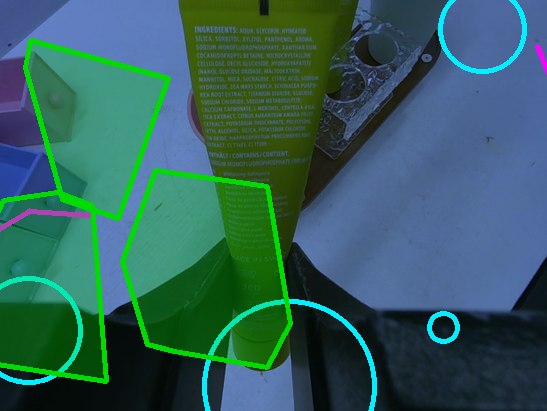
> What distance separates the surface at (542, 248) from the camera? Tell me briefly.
32.4 cm or so.
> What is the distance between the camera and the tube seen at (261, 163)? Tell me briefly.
Estimated at 10.6 cm.
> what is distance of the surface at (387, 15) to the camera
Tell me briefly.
Around 30.8 cm.
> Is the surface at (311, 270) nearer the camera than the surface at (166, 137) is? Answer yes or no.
yes
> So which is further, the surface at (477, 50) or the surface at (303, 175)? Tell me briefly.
Looks like the surface at (477, 50).
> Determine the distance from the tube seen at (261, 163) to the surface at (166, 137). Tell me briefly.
About 33.6 cm apart.
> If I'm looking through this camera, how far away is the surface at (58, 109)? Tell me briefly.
40.4 cm or so.
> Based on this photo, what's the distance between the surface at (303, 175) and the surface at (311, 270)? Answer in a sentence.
I get 3.1 cm.
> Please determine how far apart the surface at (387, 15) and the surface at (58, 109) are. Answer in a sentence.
That's roughly 38.4 cm.
